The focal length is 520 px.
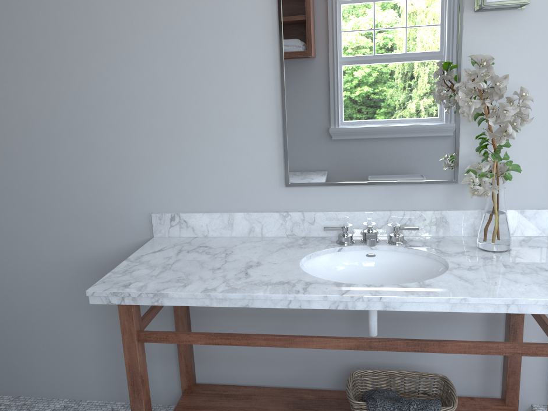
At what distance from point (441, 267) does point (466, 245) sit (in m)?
0.21

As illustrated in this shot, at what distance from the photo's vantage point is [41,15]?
2.20m

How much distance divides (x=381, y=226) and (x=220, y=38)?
1020 mm

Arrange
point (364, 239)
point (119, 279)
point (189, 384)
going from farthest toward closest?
point (189, 384), point (364, 239), point (119, 279)

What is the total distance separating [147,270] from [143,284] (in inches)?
5.8

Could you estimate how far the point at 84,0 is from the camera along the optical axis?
216cm

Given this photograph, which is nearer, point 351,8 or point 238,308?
point 351,8

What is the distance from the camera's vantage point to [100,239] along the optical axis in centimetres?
241

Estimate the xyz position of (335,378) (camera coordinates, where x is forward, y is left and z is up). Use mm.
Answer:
(2394, -285, -795)

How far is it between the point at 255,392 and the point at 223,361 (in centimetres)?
22

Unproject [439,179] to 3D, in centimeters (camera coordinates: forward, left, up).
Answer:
(209, -66, 10)

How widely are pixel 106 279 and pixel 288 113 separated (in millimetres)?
956

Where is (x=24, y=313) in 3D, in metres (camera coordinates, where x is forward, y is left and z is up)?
(2.57, 1.24, -0.54)

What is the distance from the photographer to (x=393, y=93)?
204 centimetres

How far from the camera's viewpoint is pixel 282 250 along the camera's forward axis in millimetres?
2074

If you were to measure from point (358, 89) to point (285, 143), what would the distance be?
0.36 m

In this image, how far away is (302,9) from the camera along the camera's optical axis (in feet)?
6.60

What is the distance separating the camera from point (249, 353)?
243 centimetres

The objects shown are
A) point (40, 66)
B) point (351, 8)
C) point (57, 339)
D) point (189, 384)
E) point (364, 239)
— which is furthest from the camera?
point (57, 339)

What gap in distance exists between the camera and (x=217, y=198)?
228cm

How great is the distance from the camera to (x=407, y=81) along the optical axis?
2.02 metres

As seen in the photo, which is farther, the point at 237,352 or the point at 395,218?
the point at 237,352
